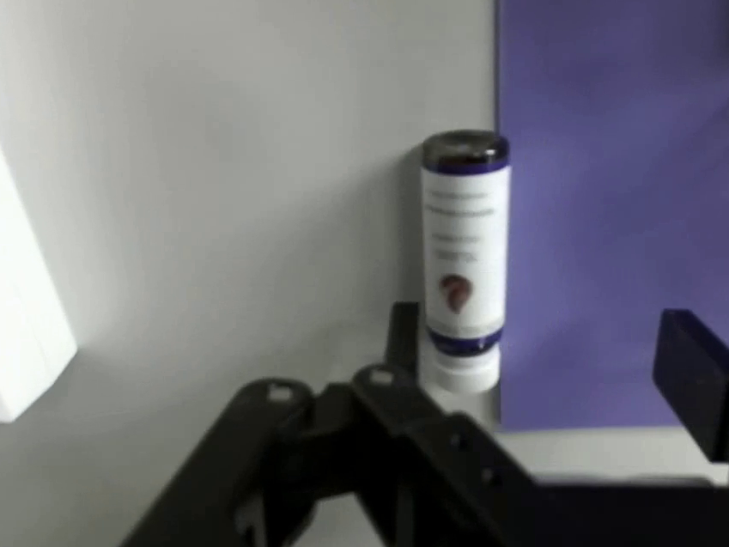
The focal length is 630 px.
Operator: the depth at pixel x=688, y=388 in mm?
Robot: 137 millimeters.
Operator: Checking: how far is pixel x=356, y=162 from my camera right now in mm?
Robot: 188 millimeters.
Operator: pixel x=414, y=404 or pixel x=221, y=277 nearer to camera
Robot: Pixel x=414, y=404.
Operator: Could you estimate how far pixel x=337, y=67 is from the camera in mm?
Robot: 176 millimeters.
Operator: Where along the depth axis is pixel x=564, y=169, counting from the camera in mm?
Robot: 181 millimeters.
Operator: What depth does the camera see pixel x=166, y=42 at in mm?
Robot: 179 millimeters.
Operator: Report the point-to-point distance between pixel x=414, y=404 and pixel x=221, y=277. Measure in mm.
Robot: 115 millimeters.
